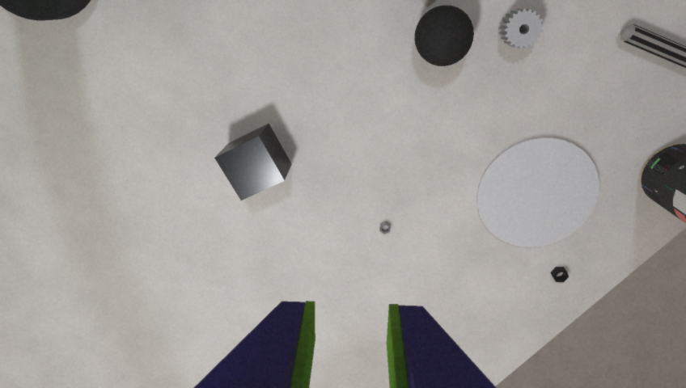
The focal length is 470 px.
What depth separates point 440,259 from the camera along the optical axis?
0.443 m

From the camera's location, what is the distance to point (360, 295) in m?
0.463

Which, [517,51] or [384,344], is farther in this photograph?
[384,344]

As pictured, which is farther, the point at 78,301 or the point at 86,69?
the point at 78,301

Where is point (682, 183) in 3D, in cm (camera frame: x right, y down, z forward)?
(25.2, -0.8, 35.0)

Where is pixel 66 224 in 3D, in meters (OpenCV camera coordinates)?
(-0.262, 0.029, 0.447)

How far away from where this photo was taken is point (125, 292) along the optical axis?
474mm

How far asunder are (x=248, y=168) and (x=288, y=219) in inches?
3.12

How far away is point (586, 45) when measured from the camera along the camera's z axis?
14.38 inches

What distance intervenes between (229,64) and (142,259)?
212mm

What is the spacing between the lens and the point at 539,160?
39.8 centimetres

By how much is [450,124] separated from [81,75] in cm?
31.0

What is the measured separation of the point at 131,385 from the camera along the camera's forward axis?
522 millimetres

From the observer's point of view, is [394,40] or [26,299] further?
[26,299]

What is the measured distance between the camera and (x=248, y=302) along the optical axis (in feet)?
1.550

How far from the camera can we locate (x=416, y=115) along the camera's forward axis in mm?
392

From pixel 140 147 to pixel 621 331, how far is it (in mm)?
1514
